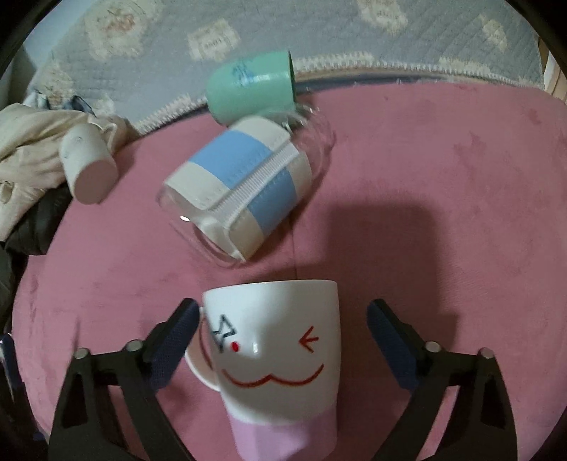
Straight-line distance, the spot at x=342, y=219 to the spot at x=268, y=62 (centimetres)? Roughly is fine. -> Looks like 16 cm.
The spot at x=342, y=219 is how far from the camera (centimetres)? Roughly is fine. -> The spot at x=342, y=219 sits about 15 cm away.
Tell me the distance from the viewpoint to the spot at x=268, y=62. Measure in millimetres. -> About 154 mm from the camera.
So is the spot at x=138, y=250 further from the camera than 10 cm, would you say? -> yes
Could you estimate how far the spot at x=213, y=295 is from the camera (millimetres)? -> 91 mm.
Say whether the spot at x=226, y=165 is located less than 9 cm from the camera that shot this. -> no
